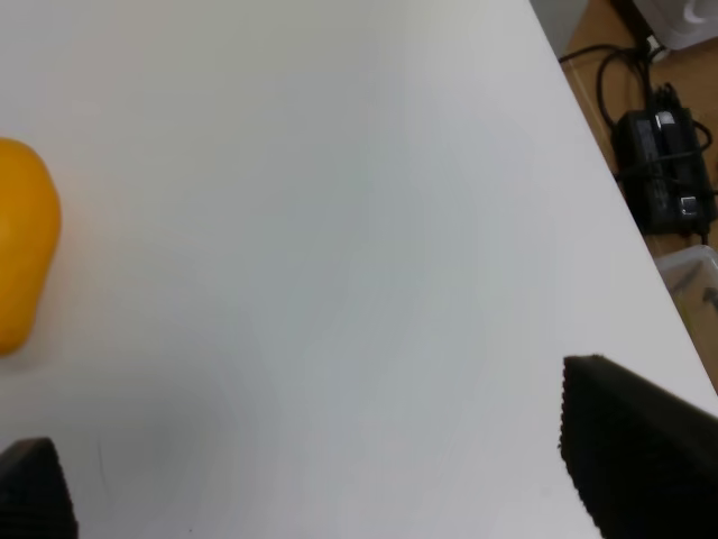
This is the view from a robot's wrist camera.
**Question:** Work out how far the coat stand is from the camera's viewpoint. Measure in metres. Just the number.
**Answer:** Coat stand not found.

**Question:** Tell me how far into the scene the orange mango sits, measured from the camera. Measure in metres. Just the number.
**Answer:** 0.349

